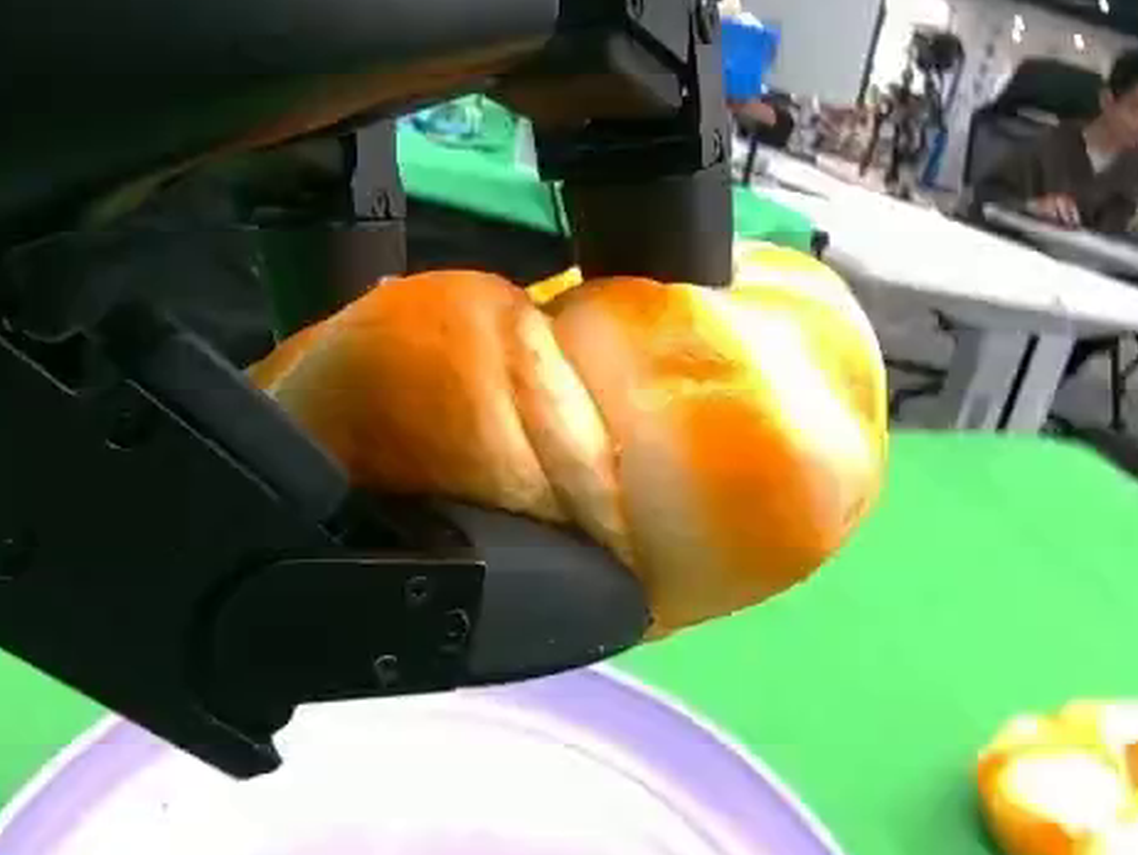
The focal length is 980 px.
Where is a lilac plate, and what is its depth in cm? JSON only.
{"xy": [567, 789], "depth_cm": 26.5}
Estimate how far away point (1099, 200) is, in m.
2.528
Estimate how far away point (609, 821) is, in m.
0.259
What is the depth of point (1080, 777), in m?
0.275
